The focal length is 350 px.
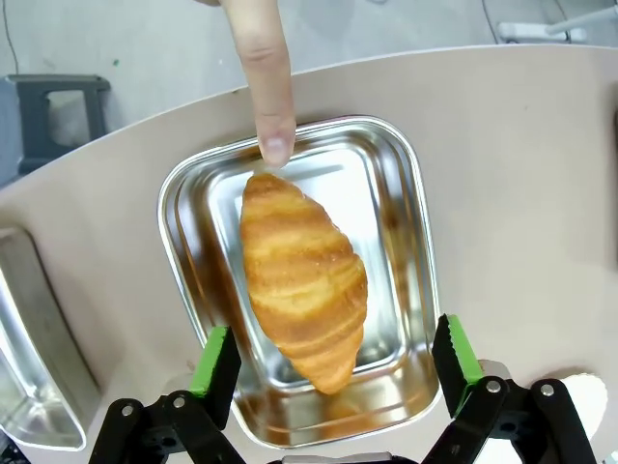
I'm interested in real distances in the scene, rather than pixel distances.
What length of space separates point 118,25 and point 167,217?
4.107ft

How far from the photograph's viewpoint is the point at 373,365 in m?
0.24

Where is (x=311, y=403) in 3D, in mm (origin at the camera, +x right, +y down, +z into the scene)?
(2, 117, 228)

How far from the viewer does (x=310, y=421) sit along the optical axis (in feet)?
0.70

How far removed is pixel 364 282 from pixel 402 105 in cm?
11.2

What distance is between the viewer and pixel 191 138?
203mm

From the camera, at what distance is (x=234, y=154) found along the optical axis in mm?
160

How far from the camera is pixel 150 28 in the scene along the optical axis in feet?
3.17

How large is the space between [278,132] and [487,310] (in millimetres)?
206

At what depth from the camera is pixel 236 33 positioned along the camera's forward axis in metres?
0.11

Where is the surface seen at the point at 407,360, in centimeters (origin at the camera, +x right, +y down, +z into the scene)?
(7.1, 8.8, 23.6)

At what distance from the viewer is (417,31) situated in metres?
0.95

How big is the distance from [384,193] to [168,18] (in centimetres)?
115.9

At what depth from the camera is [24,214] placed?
0.21 meters

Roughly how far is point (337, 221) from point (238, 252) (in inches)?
2.56

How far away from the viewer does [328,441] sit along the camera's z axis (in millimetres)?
198

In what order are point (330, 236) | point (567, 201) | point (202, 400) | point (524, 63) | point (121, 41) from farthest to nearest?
point (121, 41), point (567, 201), point (524, 63), point (330, 236), point (202, 400)

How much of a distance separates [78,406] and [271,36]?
272mm

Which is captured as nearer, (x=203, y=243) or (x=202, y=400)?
(x=202, y=400)

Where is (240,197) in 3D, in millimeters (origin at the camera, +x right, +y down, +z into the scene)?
(-41, -24, 209)

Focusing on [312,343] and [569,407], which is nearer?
[569,407]

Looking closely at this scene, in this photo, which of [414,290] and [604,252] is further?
[604,252]

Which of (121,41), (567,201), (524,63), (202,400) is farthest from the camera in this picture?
(121,41)
